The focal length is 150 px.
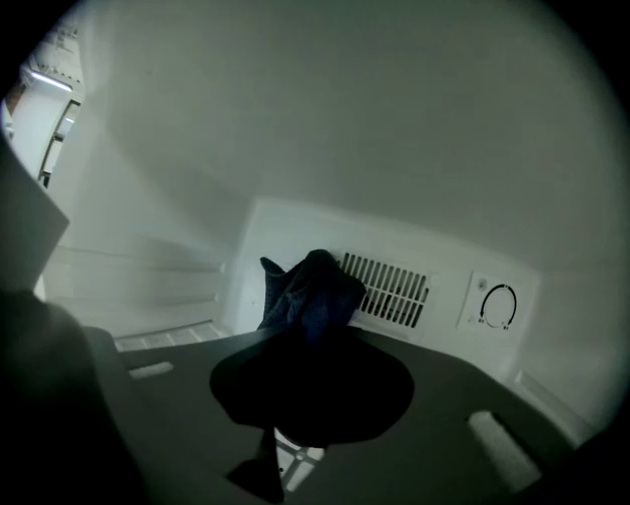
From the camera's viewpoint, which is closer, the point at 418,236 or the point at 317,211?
the point at 418,236

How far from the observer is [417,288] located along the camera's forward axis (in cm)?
11.2

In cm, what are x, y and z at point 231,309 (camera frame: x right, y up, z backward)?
(-11.3, -7.7, -18.4)

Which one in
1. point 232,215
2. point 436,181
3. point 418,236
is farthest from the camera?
point 232,215

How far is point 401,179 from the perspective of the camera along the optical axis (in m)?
0.067

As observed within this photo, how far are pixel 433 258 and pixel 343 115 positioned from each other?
0.123m

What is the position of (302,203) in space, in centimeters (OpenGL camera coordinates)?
(-1.2, 5.0, -15.1)

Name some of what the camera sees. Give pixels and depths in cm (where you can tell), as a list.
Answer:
- dark blue crumpled cloth (307, 293): 10.5 cm
- slotted vent grille (391, 291): 12.0 cm
- round control dial (498, 306)

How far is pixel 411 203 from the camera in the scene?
0.086m

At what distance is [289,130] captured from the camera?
0.183ft

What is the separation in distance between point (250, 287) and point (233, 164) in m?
0.136

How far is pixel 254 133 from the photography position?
6.2 cm

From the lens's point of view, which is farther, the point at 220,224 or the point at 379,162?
the point at 220,224

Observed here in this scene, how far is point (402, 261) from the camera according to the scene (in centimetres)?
11.8

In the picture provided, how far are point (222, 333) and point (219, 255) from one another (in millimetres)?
104

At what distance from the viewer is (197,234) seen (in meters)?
0.134

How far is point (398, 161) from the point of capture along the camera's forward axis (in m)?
0.055

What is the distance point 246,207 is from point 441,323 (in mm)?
240
